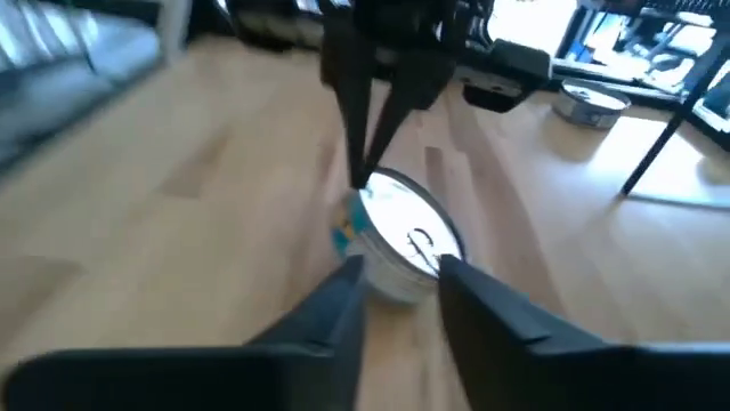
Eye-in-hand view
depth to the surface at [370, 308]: 9 inches
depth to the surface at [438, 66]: 8 inches
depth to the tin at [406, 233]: 8 inches
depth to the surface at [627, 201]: 14 inches
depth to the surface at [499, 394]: 3 inches
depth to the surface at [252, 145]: 13 inches
